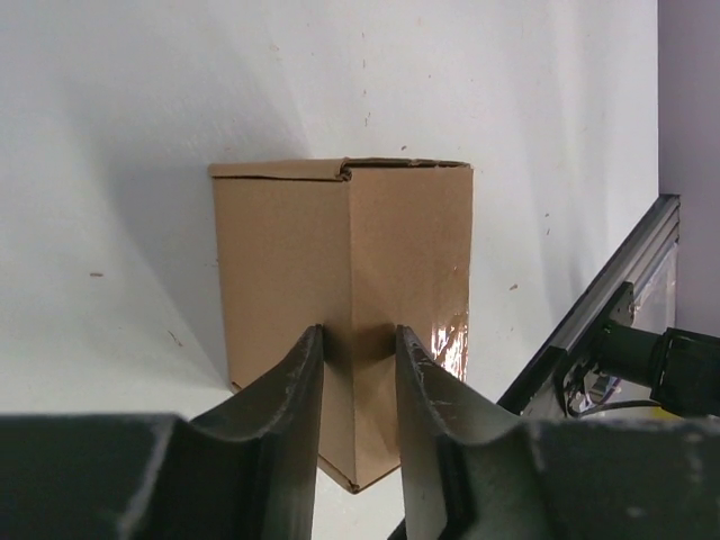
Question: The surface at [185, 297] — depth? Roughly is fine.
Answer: Depth: 8 in.

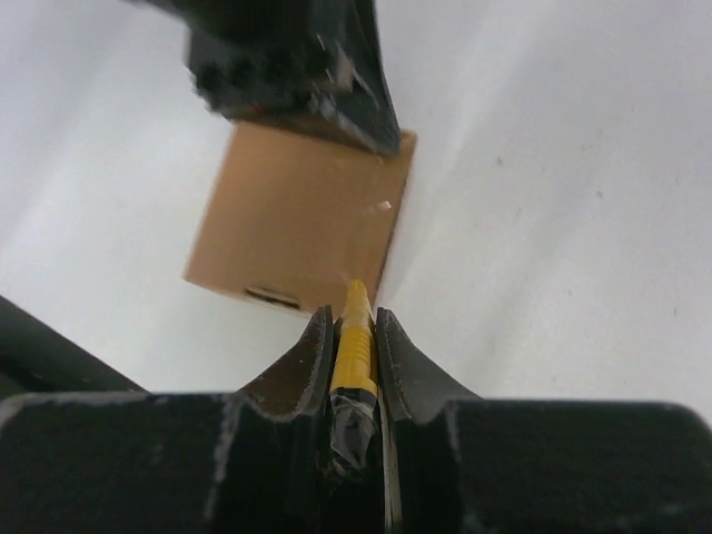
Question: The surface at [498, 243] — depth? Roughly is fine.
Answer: Depth: 11 in.

